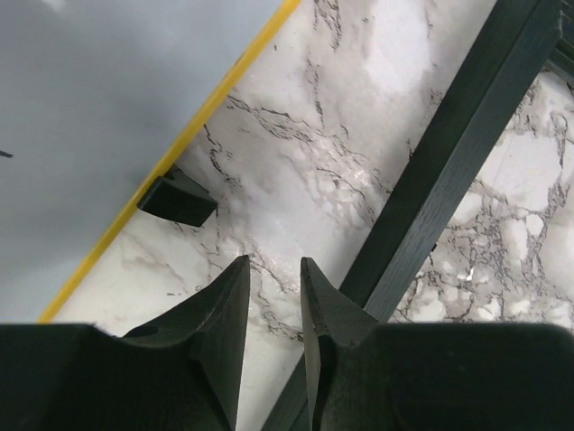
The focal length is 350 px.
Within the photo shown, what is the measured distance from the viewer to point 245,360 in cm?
20.1

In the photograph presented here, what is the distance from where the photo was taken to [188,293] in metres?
0.178

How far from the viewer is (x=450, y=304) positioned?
217 millimetres

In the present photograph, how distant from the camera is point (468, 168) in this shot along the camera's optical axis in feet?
0.514

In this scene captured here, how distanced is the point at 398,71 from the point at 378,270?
0.302 feet

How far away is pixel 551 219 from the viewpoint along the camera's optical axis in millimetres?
208

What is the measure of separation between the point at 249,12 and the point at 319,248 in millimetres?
113

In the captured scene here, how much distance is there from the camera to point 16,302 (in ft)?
0.406

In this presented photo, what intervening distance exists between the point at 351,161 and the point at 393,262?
5.2 cm

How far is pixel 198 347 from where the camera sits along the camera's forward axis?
66 mm

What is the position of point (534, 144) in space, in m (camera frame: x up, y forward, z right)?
(0.038, 0.185, 0.132)

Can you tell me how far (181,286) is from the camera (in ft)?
0.577

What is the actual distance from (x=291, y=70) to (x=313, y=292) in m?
0.095

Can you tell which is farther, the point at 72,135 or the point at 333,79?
the point at 333,79

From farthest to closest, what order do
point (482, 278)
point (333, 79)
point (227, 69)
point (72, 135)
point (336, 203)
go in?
1. point (482, 278)
2. point (336, 203)
3. point (333, 79)
4. point (227, 69)
5. point (72, 135)

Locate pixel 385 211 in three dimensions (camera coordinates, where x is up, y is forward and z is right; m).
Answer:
(0.002, 0.179, 0.050)

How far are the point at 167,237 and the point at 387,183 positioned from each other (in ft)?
0.361

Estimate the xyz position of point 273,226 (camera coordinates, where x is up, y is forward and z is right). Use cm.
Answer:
(-0.5, 17.3, -0.7)

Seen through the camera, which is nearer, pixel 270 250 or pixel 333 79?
pixel 333 79

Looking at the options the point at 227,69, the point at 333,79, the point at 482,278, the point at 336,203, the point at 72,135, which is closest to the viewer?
the point at 72,135

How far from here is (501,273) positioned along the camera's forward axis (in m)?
0.216

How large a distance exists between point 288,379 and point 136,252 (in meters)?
0.120
